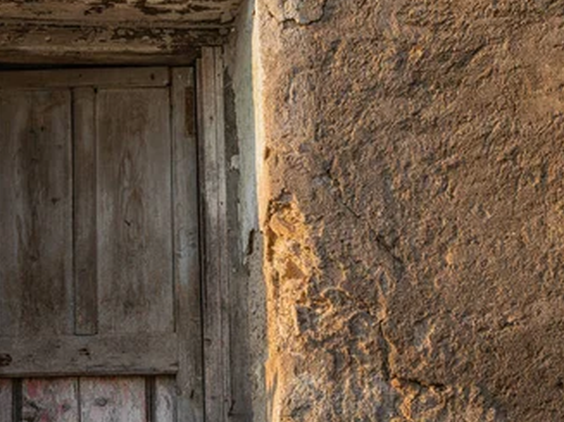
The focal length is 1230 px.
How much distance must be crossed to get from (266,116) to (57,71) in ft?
3.22

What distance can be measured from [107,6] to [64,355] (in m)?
1.08

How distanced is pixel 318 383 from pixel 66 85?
1.42 m

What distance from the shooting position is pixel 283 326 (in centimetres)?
321

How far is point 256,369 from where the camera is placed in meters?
3.55

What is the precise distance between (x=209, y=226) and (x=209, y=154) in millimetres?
234

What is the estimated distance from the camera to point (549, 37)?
11.1ft

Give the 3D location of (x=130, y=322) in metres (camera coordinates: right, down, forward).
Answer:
(-0.48, 0.35, 3.83)

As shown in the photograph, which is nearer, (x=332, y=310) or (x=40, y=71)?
(x=332, y=310)

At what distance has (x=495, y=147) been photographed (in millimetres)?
3314

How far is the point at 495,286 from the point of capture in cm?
324

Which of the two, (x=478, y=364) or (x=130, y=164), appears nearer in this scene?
(x=478, y=364)

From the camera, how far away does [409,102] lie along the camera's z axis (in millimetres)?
3327

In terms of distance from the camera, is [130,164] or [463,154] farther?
[130,164]

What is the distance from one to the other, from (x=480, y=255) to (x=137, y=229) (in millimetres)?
1169

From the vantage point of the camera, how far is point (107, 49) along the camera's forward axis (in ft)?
12.7

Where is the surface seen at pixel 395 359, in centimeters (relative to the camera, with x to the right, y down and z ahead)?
(29, 38, 318)

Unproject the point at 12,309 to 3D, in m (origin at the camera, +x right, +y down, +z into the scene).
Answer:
(-0.85, 0.31, 3.81)

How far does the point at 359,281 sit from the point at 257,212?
392 millimetres

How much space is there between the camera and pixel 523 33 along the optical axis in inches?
134

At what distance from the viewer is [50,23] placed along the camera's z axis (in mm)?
3798
